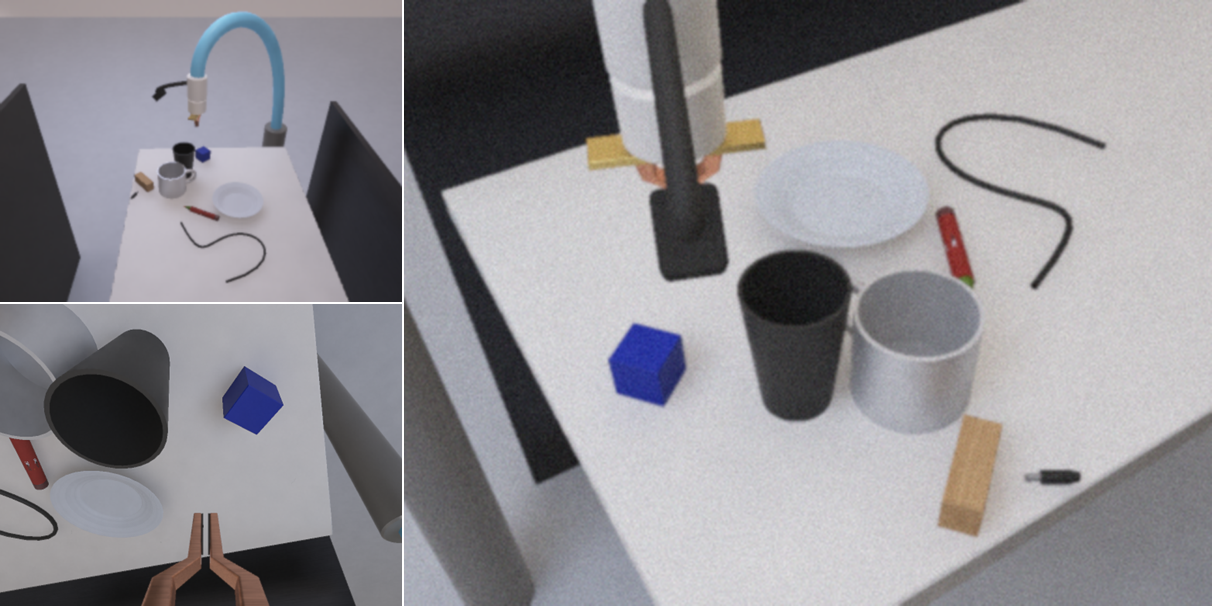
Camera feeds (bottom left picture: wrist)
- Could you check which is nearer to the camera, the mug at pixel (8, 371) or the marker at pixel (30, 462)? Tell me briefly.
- The closer one is the mug.
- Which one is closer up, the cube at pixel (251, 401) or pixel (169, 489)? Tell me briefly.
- Looks like the cube at pixel (251, 401).
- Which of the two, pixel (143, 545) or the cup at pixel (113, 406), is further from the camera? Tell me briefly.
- Pixel (143, 545) is further away.
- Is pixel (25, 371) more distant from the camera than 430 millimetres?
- No.
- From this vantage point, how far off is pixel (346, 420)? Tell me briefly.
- Pixel (346, 420) sits about 527 millimetres away.
